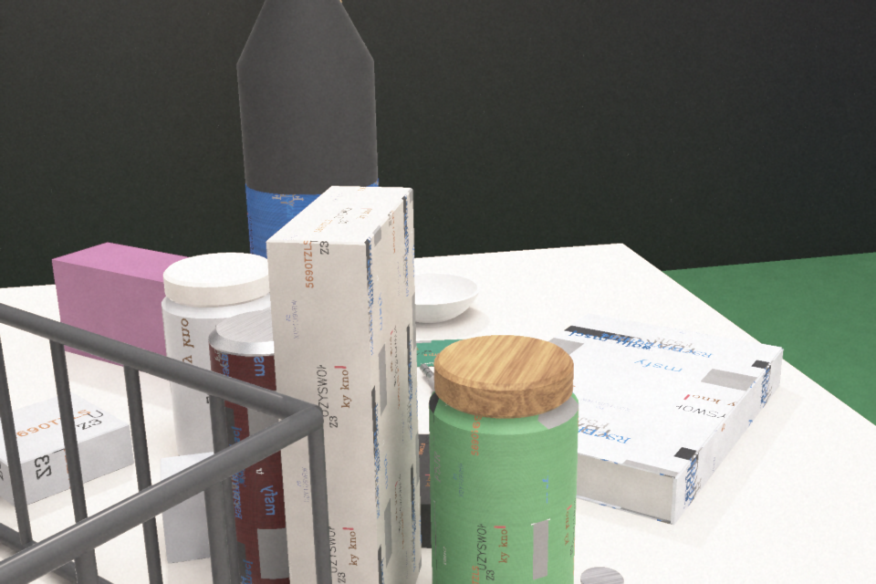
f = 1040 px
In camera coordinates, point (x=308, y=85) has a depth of 63.2 centimetres.
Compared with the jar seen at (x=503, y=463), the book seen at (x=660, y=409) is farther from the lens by 22.4 centimetres.
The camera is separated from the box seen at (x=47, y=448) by 60.5 centimetres.
